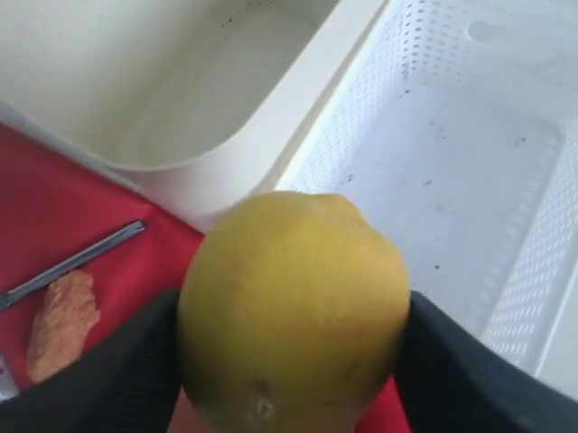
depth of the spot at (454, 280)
0.291 m
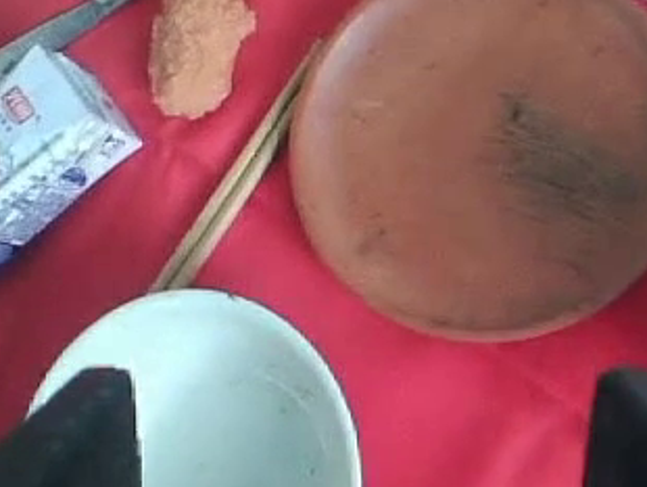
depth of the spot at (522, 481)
0.367 m
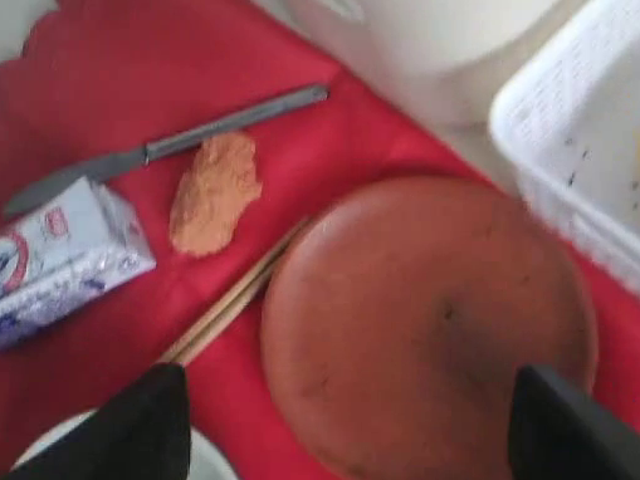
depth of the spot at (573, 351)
0.258 m
